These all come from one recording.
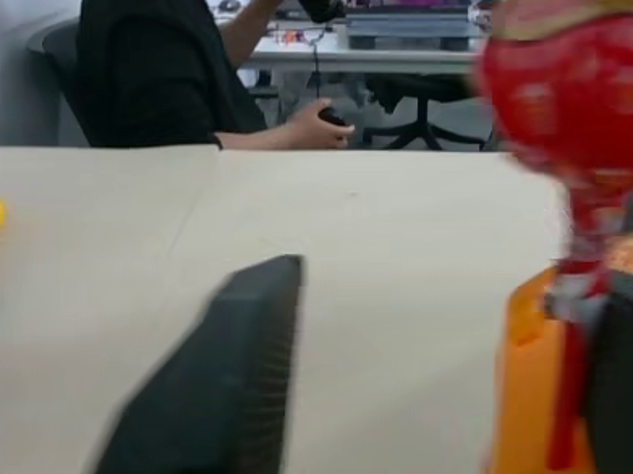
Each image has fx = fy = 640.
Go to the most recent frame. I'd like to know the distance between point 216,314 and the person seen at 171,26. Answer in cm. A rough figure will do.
around 92 cm
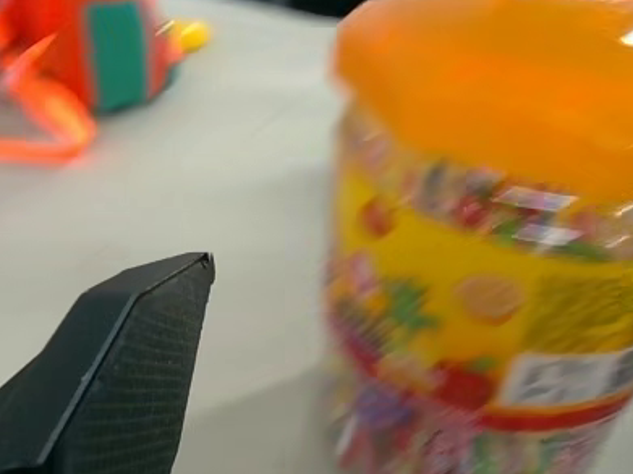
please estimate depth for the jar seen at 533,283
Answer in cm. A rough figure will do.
around 16 cm
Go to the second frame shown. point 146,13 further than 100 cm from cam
no
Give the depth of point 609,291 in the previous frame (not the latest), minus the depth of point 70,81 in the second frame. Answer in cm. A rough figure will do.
-40 cm
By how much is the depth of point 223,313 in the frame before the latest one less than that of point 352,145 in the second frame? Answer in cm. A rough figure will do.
11 cm
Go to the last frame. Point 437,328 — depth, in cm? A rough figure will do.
around 18 cm
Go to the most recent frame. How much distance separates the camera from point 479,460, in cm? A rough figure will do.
around 20 cm
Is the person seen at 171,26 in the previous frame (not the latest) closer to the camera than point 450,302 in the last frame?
no
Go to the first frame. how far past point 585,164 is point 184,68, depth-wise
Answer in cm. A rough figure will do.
around 85 cm
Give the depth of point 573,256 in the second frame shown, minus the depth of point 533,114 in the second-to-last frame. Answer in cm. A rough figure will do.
7 cm
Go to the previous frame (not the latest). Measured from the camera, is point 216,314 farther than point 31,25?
no
